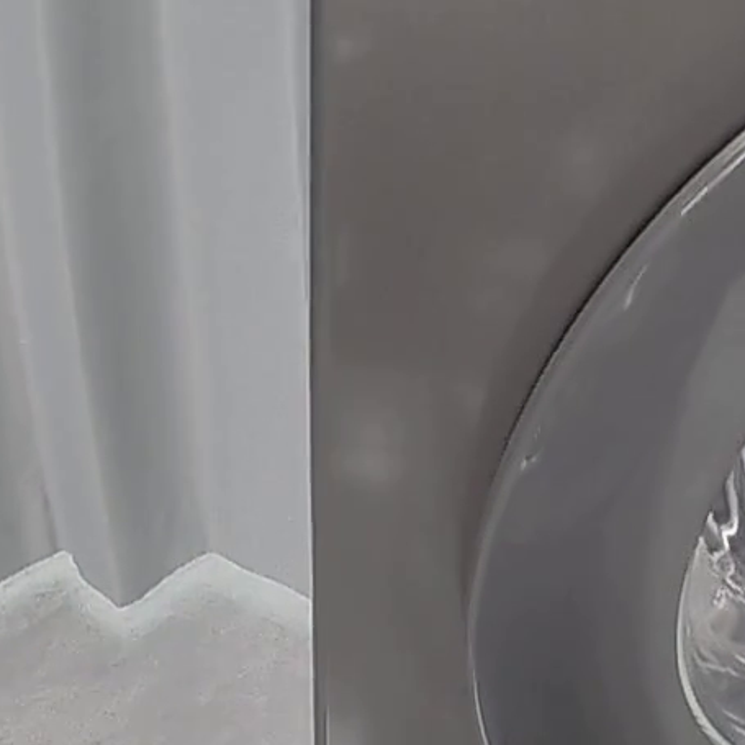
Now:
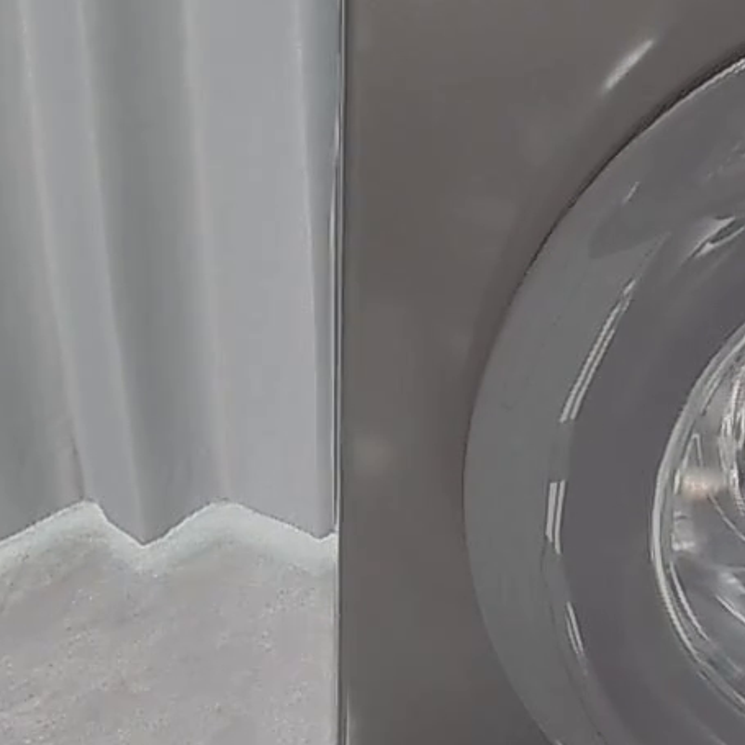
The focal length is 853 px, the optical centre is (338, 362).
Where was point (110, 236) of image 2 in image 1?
[83, 259]
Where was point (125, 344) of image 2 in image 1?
[101, 376]
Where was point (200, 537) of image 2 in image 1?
[182, 595]
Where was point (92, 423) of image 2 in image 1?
[69, 458]
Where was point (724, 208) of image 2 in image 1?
out of view
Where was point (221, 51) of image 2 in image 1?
[204, 56]
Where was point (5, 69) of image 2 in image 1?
out of view
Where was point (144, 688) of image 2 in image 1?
out of view
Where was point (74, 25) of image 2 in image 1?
[42, 28]
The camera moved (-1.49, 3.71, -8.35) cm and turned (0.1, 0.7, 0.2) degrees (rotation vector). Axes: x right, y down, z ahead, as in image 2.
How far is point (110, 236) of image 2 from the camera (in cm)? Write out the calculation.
Same point in image 1: (83, 259)
Lens distortion: small
Corrected for the turn = (83, 259) rotated by (-0.1, -0.7, -0.2) degrees = (71, 261)
Parallax in x = 71 − 110 = -39 px
Pixels from centre = 71 − 338 = -267 px
Depth = (focal length × move right − pixels from centre × move ahead) ÷ parallax = (853 × (-1.49) − (-267) × (-8.35)) ÷ (-39) = (-1270.97 − 2229.45) ÷ (-39) = -3500.42 ÷ (-39) = 89.8 cm
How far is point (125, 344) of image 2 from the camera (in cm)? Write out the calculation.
Same point in image 1: (101, 376)
Lens distortion: small
Corrected for the turn = (101, 376) rotated by (-0.1, -0.7, -0.2) degrees = (90, 378)
Parallax in x = 90 − 125 = -35 px
Pixels from centre = 90 − 338 = -248 px
Depth = (focal length × move right − pixels from centre × move ahead) ÷ parallax = (853 × (-1.49) − (-248) × (-8.35)) ÷ (-35) = (-1270.97 − 2070.8) ÷ (-35) = -3341.77 ÷ (-35) = 95.5 cm
